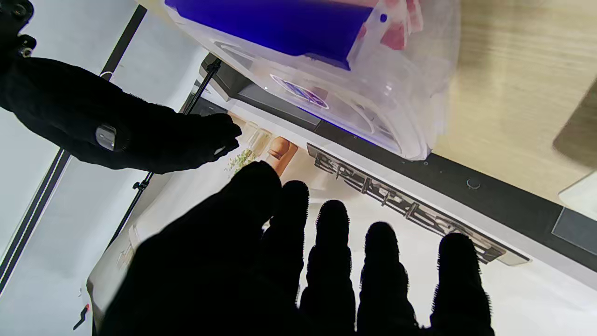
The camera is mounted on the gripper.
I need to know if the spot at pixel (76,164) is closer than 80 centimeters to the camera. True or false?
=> false
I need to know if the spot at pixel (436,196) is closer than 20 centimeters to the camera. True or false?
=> false
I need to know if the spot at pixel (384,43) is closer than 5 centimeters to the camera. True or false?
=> false
